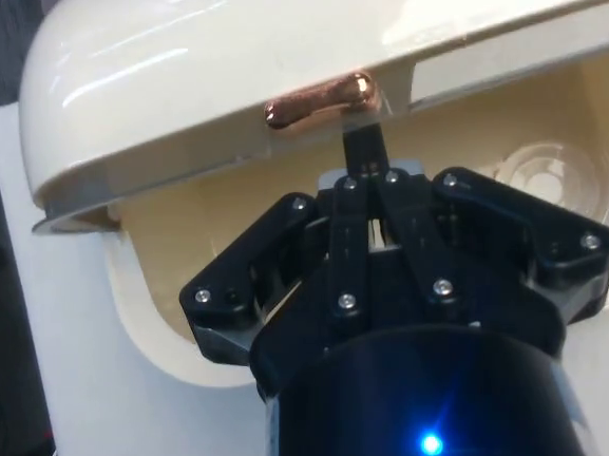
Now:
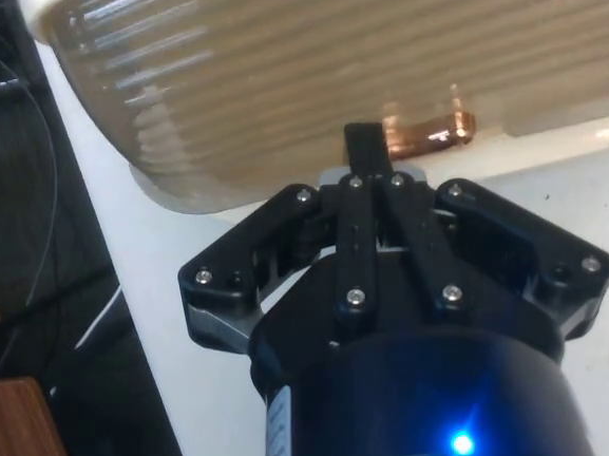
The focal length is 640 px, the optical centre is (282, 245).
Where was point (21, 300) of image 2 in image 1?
out of view
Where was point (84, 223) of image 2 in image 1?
[12, 403]
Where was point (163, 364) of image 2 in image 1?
out of view
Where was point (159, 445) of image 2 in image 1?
out of view
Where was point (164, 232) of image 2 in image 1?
[115, 400]
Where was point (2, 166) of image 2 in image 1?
out of view
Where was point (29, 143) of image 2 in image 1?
out of view
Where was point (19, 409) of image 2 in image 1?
out of view
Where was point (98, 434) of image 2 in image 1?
out of view
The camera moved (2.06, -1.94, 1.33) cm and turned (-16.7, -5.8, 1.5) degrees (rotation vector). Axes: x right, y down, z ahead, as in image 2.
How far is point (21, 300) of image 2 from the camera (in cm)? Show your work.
Same point in image 1: out of view, so can't triangulate
Depth ≈ 176.3 cm
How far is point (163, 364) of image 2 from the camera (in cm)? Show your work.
Same point in image 1: out of view, so can't triangulate
Depth ≈ 62.5 cm
